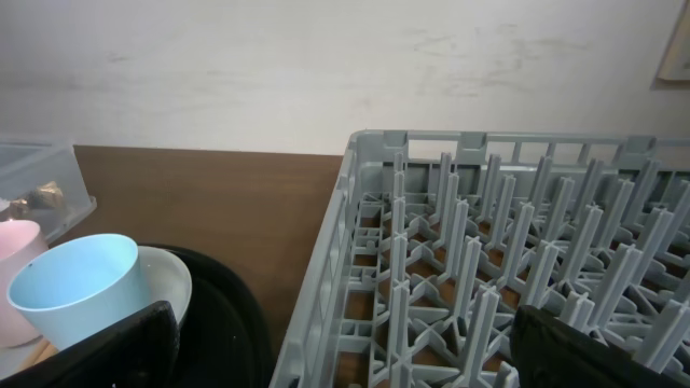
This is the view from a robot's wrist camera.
I need to move sideways to line up with the pink cup seen at 23,241, and the move is 26.4 centimetres left.
Straight-line range from the fingertips to the blue cup seen at 72,307: 20.1 centimetres.
The along-axis distance from the fingertips to the pink cup seen at 23,241 works out to 16.9 centimetres.
For the fingers to line up with the pale plate seen at 166,273, the hand should shift 18.1 centimetres left.
